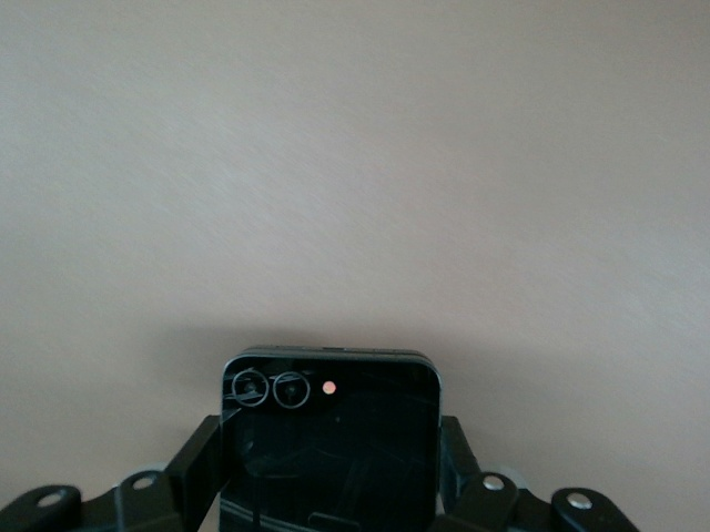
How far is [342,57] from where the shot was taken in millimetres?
194

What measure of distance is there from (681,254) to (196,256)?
0.23 meters

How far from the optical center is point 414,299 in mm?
198

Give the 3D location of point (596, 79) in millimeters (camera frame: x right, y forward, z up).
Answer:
(113, 202, 91)

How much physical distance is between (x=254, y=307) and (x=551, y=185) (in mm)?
149

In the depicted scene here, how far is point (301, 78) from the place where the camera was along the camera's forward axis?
0.19 m

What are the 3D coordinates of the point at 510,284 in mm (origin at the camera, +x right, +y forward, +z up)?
(71, 201, -6)

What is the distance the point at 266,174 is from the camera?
0.632 ft

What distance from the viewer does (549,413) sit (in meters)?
0.20

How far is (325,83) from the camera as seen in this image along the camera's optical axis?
19.4 centimetres

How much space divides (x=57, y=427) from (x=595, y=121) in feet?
0.93

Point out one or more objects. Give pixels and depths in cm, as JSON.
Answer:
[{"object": "small square black phone", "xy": [327, 444], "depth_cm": 13.5}]

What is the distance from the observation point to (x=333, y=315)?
0.641 ft

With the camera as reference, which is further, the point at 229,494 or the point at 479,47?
the point at 479,47

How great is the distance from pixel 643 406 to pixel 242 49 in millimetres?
252

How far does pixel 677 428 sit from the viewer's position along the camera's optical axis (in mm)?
207
